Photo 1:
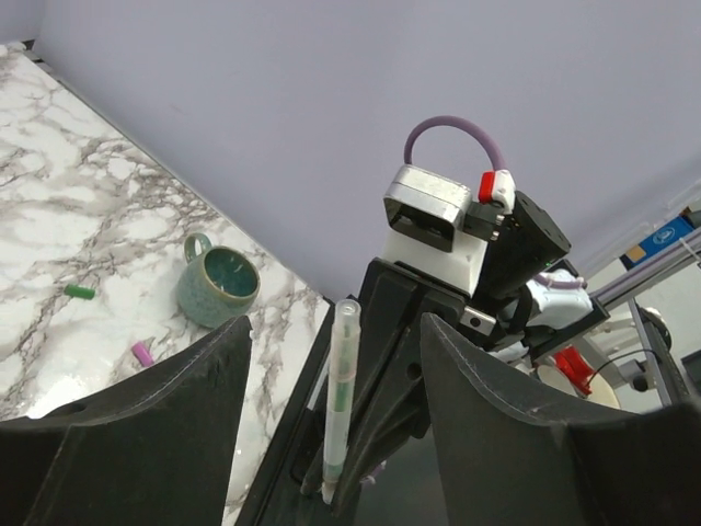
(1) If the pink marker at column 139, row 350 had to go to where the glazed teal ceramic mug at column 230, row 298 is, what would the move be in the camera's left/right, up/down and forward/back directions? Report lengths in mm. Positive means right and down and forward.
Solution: (+101, -61, +44)
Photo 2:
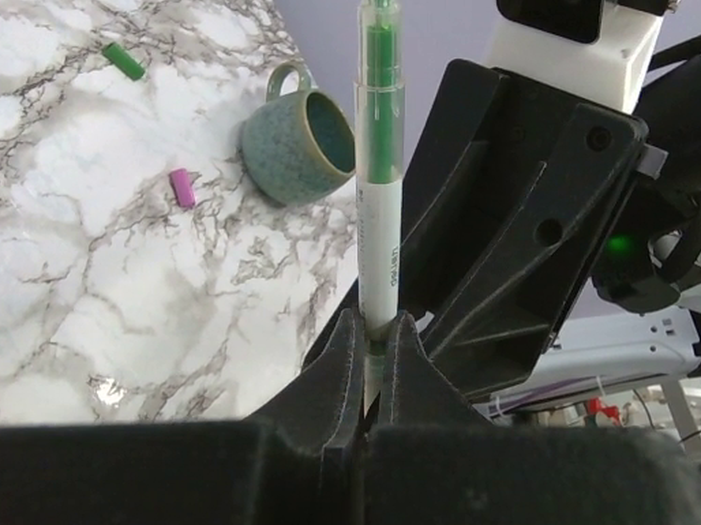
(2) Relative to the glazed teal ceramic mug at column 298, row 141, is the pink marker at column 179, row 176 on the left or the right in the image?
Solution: left
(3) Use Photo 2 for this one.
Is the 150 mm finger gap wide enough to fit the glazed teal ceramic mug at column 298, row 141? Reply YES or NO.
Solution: YES
